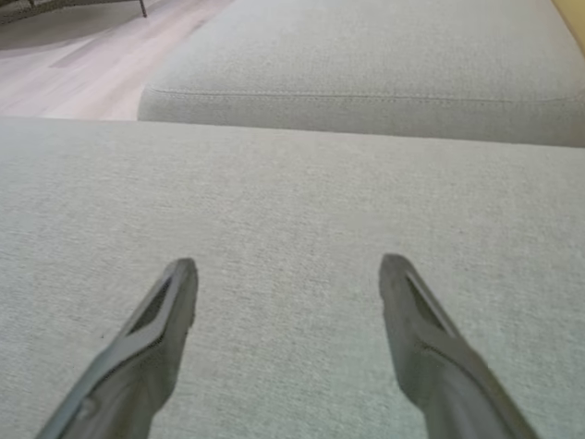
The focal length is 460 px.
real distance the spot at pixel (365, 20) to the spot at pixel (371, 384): 53 cm
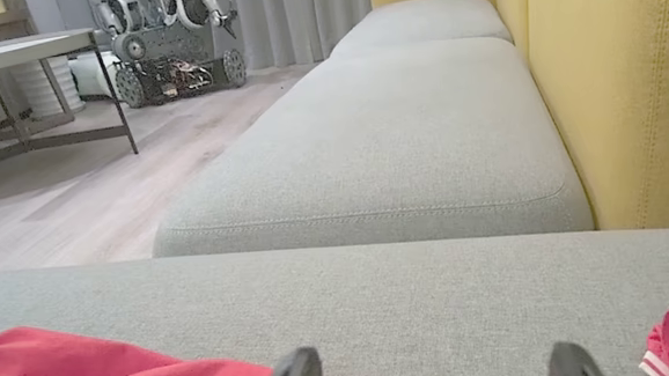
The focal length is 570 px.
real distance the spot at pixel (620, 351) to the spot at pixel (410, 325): 13 cm
